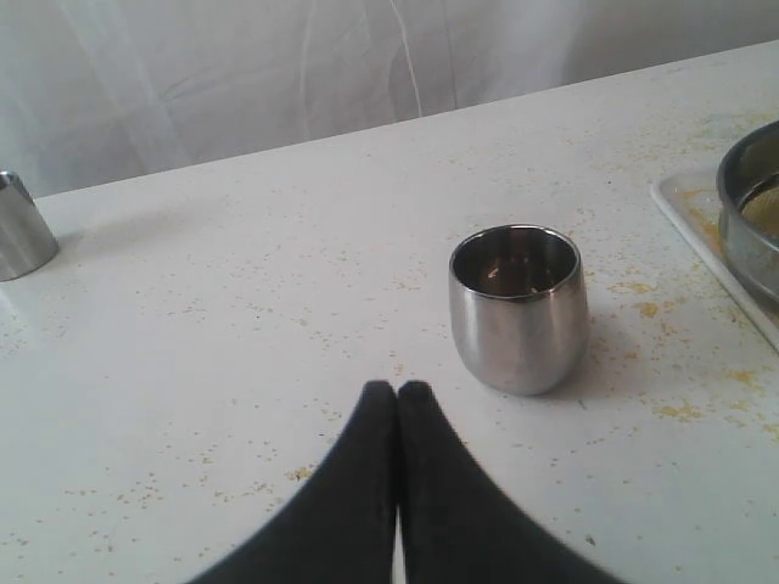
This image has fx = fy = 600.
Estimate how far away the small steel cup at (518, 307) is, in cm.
32.1
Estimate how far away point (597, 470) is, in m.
0.28
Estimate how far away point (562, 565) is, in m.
0.06
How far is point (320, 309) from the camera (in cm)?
42.1
